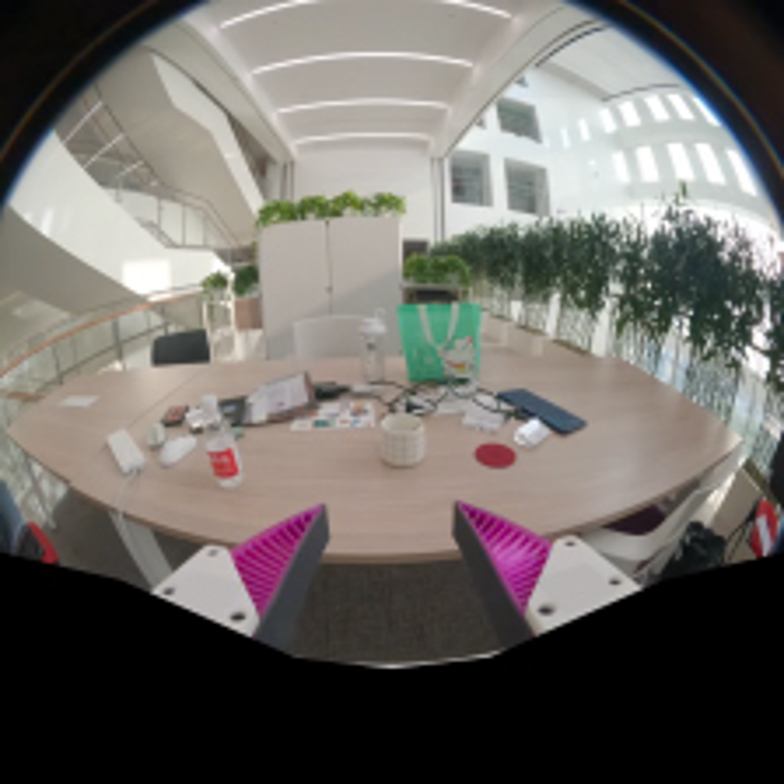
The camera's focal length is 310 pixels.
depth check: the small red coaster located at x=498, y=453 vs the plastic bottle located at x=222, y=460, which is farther The more distant is the small red coaster.
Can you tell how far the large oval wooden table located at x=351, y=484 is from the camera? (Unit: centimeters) Somewhere near 52 centimeters.
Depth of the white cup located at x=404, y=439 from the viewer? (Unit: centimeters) Roughly 55 centimeters.
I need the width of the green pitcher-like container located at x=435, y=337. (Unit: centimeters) Best guess: 23 centimeters.
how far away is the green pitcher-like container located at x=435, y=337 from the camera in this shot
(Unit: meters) Maybe 0.91 meters.
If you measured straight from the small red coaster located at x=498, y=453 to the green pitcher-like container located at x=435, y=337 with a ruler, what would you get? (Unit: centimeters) Around 44 centimeters.
